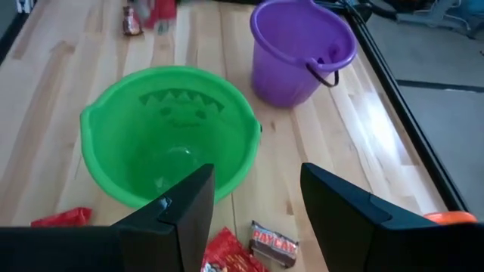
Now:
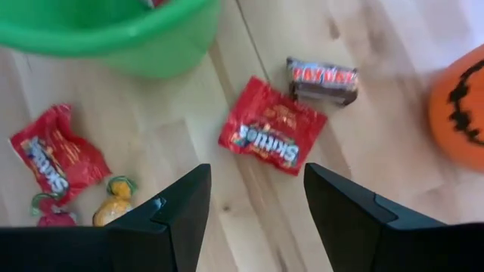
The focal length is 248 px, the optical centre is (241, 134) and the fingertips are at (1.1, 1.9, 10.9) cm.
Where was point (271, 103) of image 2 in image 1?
[233, 252]
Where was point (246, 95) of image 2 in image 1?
[215, 241]
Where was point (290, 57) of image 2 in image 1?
[253, 221]
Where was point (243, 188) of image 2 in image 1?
out of view
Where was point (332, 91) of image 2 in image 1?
[278, 255]
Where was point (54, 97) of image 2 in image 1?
[81, 200]
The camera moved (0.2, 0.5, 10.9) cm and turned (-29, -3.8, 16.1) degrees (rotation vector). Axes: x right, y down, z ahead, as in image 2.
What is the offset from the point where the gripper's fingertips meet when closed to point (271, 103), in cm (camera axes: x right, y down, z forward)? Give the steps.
In image 1: (233, 252)
Lens distortion: small, but the parallax is too slight for a reliable depth
Depth by eye ~ 23.4 cm
Right of the camera = (x - centre x) * depth / focal length = (271 - 241) * 23.4 / 248 = 2.8 cm
Down from the camera = (y - centre y) * depth / focal length = (103 - 134) * 23.4 / 248 = -2.9 cm
From the fingertips = (right, down, depth) - fingertips = (2.8, -2.9, 23.4) - (1.1, 1.9, 10.9) = (1.7, -4.8, 12.5) cm
If I closed now, would that point be between the fingertips? no
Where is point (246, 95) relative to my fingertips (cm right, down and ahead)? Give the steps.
In image 1: (215, 241)
Lens distortion: small, but the parallax is too slight for a reliable depth
Depth by eye ~ 23.0 cm
Right of the camera = (x - centre x) * depth / focal length = (246 - 241) * 23.0 / 248 = 0.5 cm
Down from the camera = (y - centre y) * depth / focal length = (95 - 134) * 23.0 / 248 = -3.6 cm
From the fingertips = (right, down, depth) - fingertips = (0.5, -3.6, 23.0) - (1.1, 1.9, 10.9) = (-0.6, -5.5, 12.1) cm
If I closed now, would that point be between the fingertips? no
